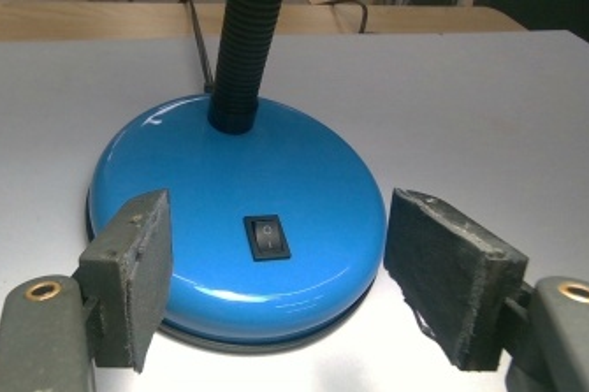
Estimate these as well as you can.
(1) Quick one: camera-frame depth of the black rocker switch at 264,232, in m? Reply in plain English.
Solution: I'd estimate 0.153 m.
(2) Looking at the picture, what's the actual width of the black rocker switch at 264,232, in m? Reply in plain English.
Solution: Around 0.013 m across.
